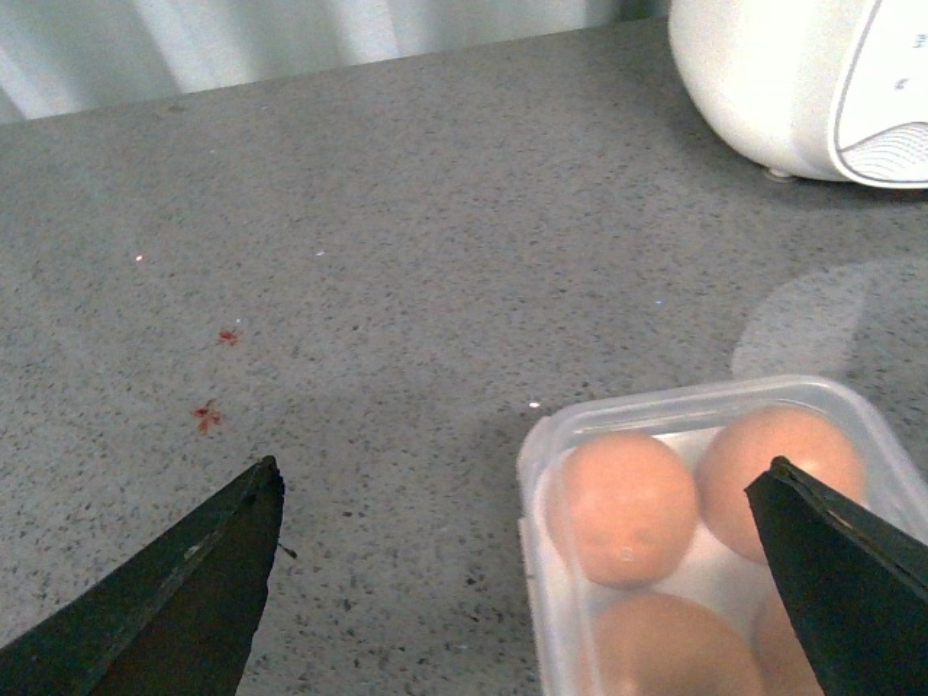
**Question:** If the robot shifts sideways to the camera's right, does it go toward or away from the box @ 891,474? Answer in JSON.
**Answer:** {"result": "toward"}

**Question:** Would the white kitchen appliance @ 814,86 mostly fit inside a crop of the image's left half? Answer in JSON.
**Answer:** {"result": "no"}

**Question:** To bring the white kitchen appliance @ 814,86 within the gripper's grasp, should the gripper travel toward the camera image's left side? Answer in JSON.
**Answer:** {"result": "no"}

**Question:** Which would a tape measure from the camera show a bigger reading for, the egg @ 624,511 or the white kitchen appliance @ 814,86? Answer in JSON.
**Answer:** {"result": "the white kitchen appliance"}

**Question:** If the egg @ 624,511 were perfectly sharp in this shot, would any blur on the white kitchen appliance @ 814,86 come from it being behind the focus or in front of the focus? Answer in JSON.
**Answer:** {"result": "behind the focus"}

